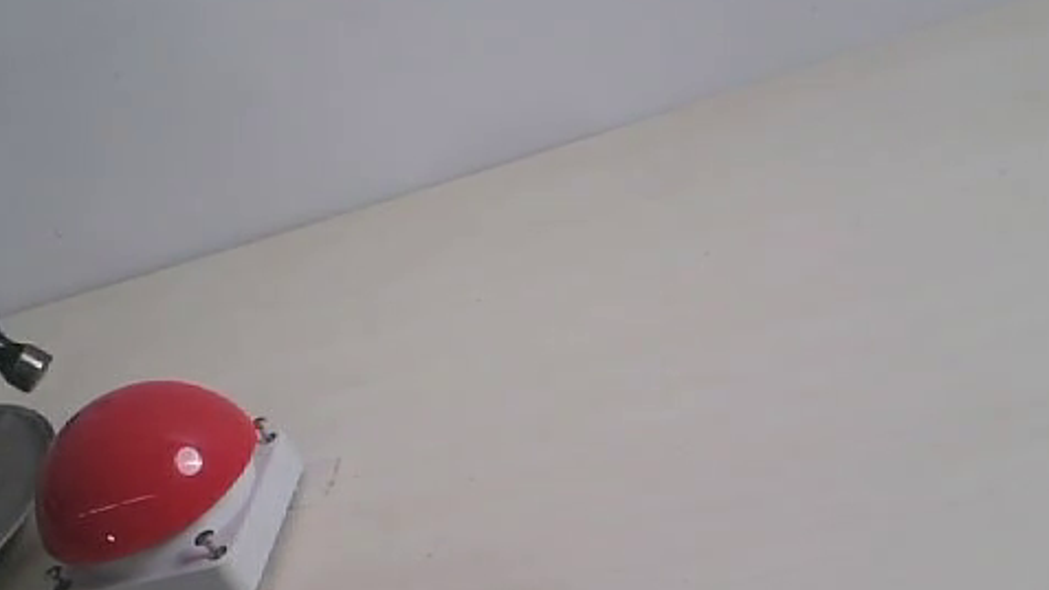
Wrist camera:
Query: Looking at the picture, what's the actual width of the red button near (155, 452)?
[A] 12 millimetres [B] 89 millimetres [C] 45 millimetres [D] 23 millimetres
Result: B
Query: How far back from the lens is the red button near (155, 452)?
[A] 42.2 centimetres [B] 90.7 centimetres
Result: A
